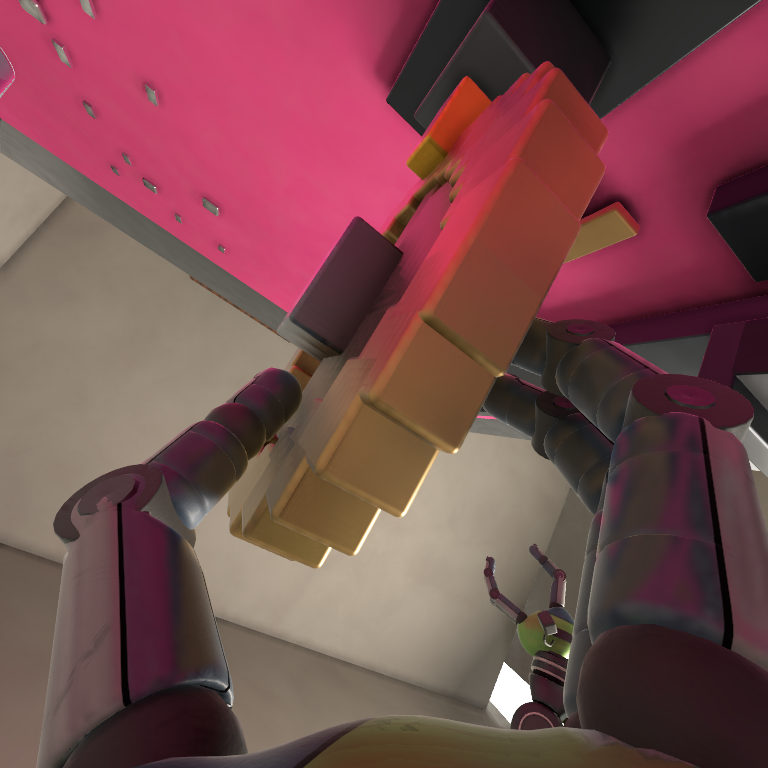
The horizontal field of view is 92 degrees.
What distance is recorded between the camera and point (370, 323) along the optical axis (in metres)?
0.114

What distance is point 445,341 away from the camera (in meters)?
0.069

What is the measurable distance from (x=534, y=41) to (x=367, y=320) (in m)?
0.142

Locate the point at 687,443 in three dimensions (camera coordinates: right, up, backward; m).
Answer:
(0.046, -0.009, -0.056)

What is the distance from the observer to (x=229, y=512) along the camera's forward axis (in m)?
0.115

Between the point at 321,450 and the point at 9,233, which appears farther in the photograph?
the point at 9,233

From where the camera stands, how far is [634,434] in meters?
0.064

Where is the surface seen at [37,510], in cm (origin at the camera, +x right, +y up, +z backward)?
(-126.0, -46.0, -134.6)

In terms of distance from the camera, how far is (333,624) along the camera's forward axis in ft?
5.796

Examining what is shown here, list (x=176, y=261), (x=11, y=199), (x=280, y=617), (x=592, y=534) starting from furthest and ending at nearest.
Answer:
(x=280, y=617)
(x=11, y=199)
(x=176, y=261)
(x=592, y=534)

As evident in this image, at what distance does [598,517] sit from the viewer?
0.079 meters

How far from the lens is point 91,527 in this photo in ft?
0.228

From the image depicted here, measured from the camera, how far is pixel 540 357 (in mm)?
100

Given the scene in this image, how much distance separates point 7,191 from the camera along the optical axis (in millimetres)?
1164

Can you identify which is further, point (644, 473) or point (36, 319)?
point (36, 319)

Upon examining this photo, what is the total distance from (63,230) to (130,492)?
1.870 meters

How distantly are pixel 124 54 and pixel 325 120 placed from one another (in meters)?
0.221

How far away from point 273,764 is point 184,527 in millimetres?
64

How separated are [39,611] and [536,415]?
1613 millimetres

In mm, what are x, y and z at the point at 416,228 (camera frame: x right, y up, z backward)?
(12, 58, -139)

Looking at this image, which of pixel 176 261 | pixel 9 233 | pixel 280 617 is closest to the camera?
pixel 176 261

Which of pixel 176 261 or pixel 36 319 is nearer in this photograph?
pixel 176 261

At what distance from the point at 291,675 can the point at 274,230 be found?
1.670 metres
